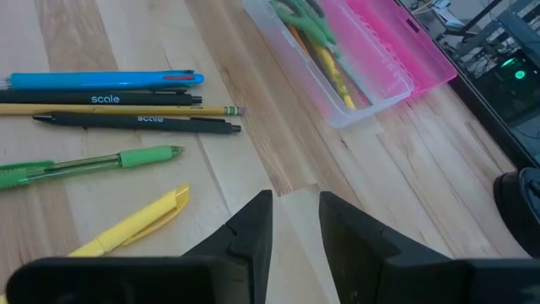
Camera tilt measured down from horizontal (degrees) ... 52
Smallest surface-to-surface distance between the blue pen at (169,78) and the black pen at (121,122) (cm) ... 1.8
